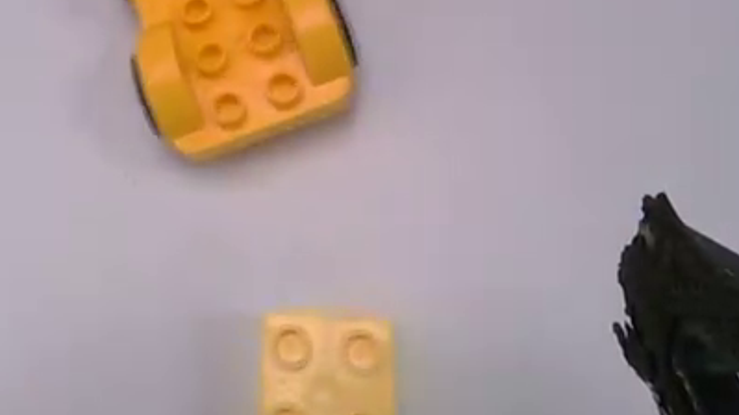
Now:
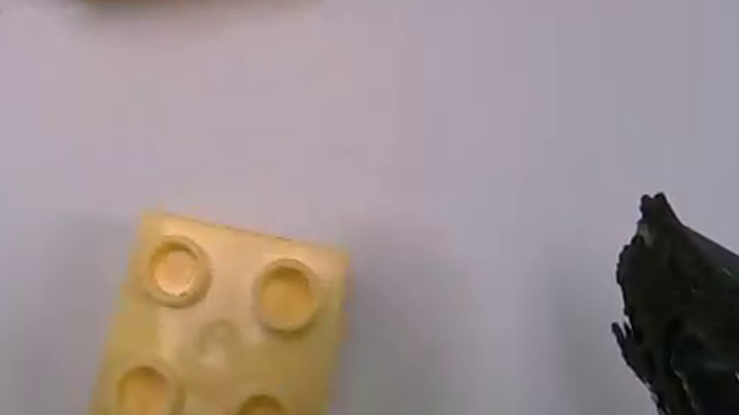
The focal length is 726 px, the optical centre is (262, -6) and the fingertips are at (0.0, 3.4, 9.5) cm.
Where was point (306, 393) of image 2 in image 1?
[381, 410]
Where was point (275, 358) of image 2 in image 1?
[359, 391]
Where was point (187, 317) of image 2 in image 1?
[303, 374]
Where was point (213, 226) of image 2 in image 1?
[308, 315]
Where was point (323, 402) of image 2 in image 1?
[393, 414]
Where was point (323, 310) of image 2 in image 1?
[383, 356]
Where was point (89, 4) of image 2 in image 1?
[194, 166]
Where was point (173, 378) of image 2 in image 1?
[302, 412]
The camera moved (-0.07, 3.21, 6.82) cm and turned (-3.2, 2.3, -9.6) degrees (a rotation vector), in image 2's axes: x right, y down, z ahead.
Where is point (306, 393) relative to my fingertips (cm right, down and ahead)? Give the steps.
Match in image 1: (381, 410)
Lens distortion: small, but the point shifts too little to triangulate reliably
Depth ≈ 9.8 cm
Right of the camera = (x - centre x) * depth / focal length = (306 - 262) * 9.8 / 726 = 0.6 cm
Down from the camera = (y - centre y) * depth / focal length = (393 - (-6)) * 9.8 / 726 = 5.4 cm
From the fingertips = (right, down, depth) - fingertips = (0.6, 5.4, 9.8) - (0.0, 3.4, 9.5) = (0.6, 2.0, 0.3) cm
Between the fingers? no
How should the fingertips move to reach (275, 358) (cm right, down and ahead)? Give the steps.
Match in image 1: (359, 391)
Lens distortion: small, but the point shifts too little to triangulate reliably
Depth ≈ 10.0 cm
Right of the camera = (x - centre x) * depth / focal length = (275 - 262) * 10.0 / 726 = 0.2 cm
Down from the camera = (y - centre y) * depth / focal length = (358 - (-6)) * 10.0 / 726 = 5.0 cm
From the fingertips = (right, down, depth) - fingertips = (0.2, 5.0, 10.0) - (0.0, 3.4, 9.5) = (0.2, 1.6, 0.5) cm
Between the fingers? maybe
